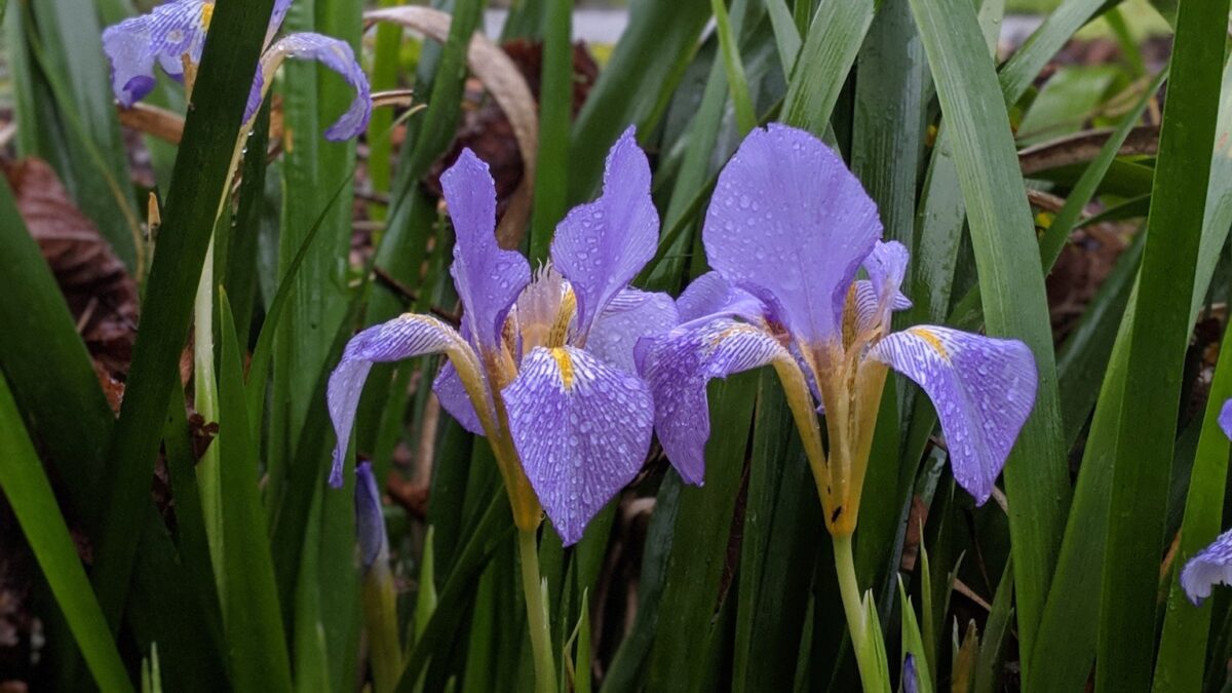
- Any idea how wide the green leaf near 244,535 is? Tell me briefly.
- The green leaf near 244,535: about 0.010 m.
- which one is more distant the green leaf near 244,535 or the flower stem near 856,615
Tell me briefly.
- Probably the green leaf.
